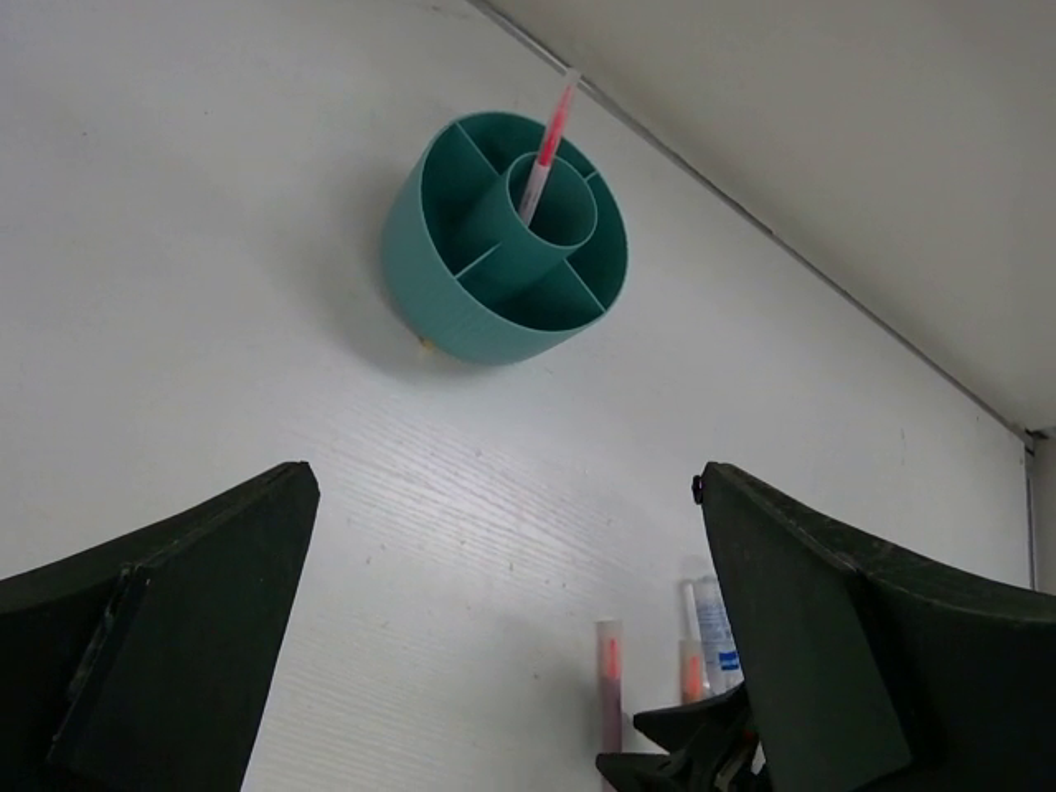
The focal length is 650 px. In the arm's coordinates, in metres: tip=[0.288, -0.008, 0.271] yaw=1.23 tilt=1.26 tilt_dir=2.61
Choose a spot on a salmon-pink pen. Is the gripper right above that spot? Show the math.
Salmon-pink pen: pixel (551, 139)
Going straight down, the gripper lands at: (293, 560)
Gap right in the image ≈ 0.090 m
Gap up in the image ≈ 0.226 m
Image right, in the arm's axes = (cos(yaw), sin(yaw)) = (cos(1.23), sin(1.23)) = (0.334, 0.942)
Image up, in the arm's axes = (-sin(yaw), cos(yaw)) = (-0.942, 0.334)
Move = gap right · image right + gap up · image up = 0.090 · (0.334, 0.942) + 0.226 · (-0.942, 0.334) = (-0.183, 0.160) m
Goal = tip + move = (0.288, -0.008) + (-0.183, 0.160) = (0.105, 0.152) m
Length of the move = √((-0.183)² + 0.160²) = 0.243 m
Lined up (within 0.02 m)? 0.243 ≥ 0.02, so no
